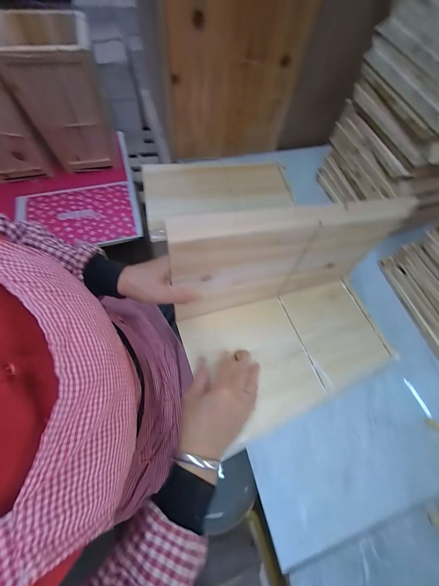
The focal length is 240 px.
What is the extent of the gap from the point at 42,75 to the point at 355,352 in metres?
1.10

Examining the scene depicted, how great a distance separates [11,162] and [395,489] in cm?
135.4

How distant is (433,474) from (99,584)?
1.538 feet

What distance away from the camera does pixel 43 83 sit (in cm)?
72.2

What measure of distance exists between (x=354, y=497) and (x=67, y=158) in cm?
126.7

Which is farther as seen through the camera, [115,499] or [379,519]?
[379,519]

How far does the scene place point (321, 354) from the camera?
0.43m

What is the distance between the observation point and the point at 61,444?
6.07 inches

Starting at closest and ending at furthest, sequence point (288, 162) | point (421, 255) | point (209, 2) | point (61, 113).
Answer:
1. point (209, 2)
2. point (421, 255)
3. point (288, 162)
4. point (61, 113)

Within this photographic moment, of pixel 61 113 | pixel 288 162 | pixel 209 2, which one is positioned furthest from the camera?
pixel 61 113

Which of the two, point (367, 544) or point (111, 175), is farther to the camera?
point (111, 175)

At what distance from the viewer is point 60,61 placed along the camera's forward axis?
2.138 feet

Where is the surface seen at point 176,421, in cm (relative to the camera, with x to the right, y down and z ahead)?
(-8.7, 25.7, 47.9)

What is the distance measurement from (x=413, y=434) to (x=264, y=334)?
0.29m

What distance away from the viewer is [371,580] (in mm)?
316

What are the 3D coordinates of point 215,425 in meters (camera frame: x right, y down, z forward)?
(-0.005, 0.164, 0.294)

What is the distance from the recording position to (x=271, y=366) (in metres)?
0.41

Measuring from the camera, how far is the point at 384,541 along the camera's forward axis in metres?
0.34

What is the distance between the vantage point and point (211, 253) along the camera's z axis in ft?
0.97

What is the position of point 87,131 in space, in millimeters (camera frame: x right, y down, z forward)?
(-470, -577, 854)

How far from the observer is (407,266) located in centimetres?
46.8

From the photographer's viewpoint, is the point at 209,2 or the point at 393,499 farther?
the point at 393,499

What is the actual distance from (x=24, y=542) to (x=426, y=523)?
0.50m
